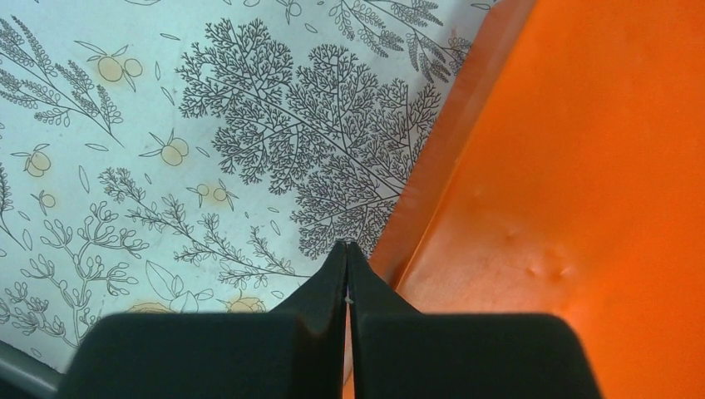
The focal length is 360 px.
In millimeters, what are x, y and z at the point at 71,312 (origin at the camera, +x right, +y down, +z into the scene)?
(-158, 61, 197)

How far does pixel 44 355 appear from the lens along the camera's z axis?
20.3 cm

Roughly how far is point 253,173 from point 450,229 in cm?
10.4

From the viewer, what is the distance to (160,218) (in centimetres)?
18.6

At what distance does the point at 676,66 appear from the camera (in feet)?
0.53

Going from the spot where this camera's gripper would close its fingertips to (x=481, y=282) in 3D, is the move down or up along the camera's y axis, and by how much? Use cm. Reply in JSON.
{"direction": "down", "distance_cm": 2.3}

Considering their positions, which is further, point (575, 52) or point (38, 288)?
point (38, 288)

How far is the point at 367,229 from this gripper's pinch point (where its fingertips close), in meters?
0.04

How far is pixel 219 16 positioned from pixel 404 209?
0.13 m

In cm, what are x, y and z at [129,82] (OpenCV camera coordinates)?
(-10.8, -5.8, 17.0)

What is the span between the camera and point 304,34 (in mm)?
167

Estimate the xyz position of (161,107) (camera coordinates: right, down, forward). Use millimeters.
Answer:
(-94, -47, 173)

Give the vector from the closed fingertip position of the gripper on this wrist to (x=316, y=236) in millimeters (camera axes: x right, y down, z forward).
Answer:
(-18, -1, 41)

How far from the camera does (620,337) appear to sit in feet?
0.65

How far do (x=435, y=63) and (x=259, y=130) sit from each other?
3.60 inches

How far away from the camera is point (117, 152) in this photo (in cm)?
17.7

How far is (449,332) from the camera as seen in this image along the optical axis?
33mm

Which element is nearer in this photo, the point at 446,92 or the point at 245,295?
the point at 446,92

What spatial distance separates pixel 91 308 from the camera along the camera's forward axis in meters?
0.20

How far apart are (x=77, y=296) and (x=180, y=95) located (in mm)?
127

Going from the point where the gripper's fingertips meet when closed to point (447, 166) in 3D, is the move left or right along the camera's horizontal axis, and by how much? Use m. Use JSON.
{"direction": "right", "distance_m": 0.048}

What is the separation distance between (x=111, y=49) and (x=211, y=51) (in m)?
0.05

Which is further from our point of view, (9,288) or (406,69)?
(9,288)

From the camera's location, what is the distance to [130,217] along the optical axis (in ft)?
0.61

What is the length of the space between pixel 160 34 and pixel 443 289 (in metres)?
0.19
